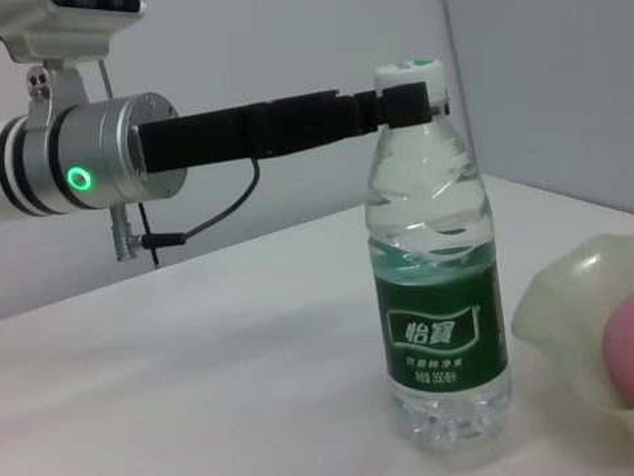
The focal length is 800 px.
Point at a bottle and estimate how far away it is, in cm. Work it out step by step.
Location: (427, 210)
Edge pixels: (372, 264), (493, 249)
Apparent size = sqrt((493 - 372)^2 + (264 - 249)^2) = 122 px
Real size ≈ 5.7 cm
Depth = focal length * real size / apparent size = 800 * 5.7 / 122 = 37.4 cm
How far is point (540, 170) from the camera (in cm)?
76.7
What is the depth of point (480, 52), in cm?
80.8
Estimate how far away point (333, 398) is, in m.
0.471
